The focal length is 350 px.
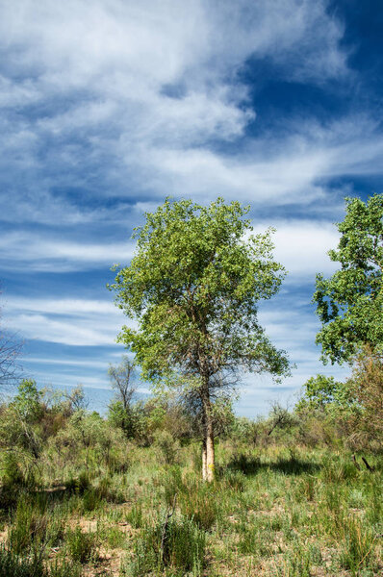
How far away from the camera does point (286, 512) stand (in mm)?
8562

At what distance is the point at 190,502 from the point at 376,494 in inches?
222

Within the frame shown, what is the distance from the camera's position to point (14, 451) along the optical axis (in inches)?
444

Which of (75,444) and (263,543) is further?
(75,444)

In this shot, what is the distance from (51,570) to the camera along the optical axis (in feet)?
16.8

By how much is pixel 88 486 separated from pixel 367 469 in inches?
448

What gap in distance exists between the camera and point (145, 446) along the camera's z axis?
32.7m

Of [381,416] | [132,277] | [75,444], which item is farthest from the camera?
[75,444]

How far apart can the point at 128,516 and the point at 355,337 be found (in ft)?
49.5

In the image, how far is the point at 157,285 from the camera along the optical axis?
16422mm

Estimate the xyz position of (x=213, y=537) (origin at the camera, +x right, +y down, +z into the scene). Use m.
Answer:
(0.46, 5.23, 7.27)

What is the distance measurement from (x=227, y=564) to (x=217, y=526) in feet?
6.43

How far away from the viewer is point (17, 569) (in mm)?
5168

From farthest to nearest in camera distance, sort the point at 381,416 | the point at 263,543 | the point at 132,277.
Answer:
the point at 132,277 > the point at 381,416 > the point at 263,543

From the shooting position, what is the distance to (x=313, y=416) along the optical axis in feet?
110

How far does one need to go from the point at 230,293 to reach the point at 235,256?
175 cm

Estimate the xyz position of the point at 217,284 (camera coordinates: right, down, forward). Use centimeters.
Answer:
(115, -19, 1502)

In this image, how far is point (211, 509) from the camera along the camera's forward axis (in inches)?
331

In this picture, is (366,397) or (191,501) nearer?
(191,501)

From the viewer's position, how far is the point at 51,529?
7402 millimetres

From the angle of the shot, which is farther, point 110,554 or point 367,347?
point 367,347

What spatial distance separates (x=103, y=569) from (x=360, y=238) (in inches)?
781

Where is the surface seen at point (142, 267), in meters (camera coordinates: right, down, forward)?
(-2.29, -0.97, 16.28)
